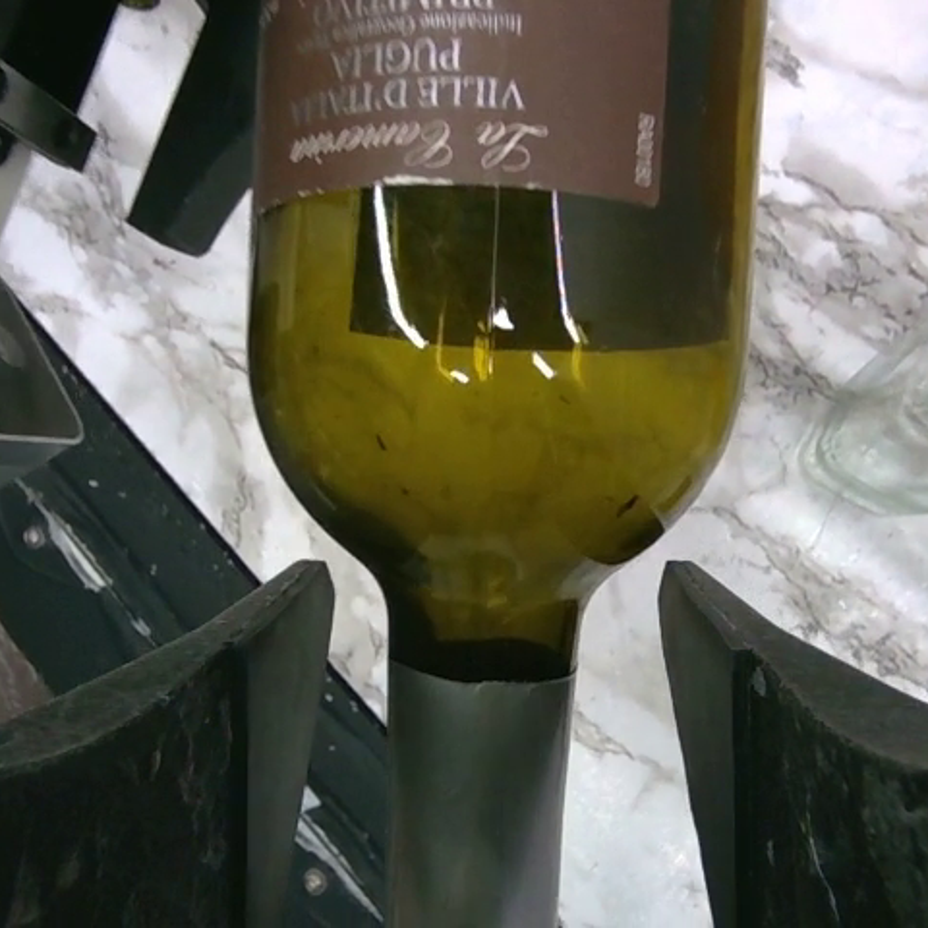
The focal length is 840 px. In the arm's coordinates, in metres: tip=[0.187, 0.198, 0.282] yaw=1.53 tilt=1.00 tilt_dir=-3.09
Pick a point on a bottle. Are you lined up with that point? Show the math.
Bottle: pixel (509, 140)
Spot straight below the gripper: (499, 575)
Error right in the image ~ 0.013 m
Error up in the image ~ 0.048 m
Image right, in the arm's axes = (cos(yaw), sin(yaw)) = (cos(1.53), sin(1.53)) = (0.041, 0.999)
Image up, in the arm's axes = (-sin(yaw), cos(yaw)) = (-0.999, 0.041)
Move = error right * image right + error up * image up = 0.013 * (0.041, 0.999) + 0.048 * (-0.999, 0.041) = (-0.047, 0.015) m
Goal = tip + move = (0.187, 0.198) + (-0.047, 0.015) = (0.140, 0.213) m
Length of the move = sqrt((-0.047)**2 + 0.015**2) = 0.049 m
Lined up (within 0.02 m)? 0.049 >= 0.02, so no
